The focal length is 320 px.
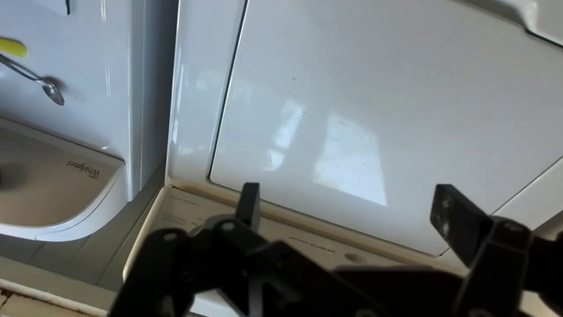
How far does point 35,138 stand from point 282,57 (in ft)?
1.941

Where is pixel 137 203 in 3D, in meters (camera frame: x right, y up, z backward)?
(-0.413, -0.123, -0.910)

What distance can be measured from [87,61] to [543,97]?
0.679 m

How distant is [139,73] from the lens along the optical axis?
54.1cm

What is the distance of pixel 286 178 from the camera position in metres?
0.608

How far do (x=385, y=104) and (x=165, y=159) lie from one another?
1.664 feet

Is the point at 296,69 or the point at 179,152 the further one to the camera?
the point at 179,152

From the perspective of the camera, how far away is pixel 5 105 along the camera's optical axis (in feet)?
2.096

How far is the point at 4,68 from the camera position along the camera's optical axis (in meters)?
0.576

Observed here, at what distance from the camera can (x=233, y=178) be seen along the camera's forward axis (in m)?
0.631

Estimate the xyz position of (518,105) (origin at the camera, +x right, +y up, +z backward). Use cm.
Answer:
(32.1, 7.4, -44.1)

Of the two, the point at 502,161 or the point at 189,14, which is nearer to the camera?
the point at 189,14

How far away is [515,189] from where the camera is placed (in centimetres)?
53.5

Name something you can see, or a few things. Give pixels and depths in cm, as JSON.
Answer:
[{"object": "spoon", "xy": [52, 90], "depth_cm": 58.5}]

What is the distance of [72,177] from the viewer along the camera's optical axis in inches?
26.26

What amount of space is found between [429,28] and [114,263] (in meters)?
0.948

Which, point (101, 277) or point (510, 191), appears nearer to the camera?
point (510, 191)

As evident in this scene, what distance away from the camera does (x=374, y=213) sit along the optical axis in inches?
24.83
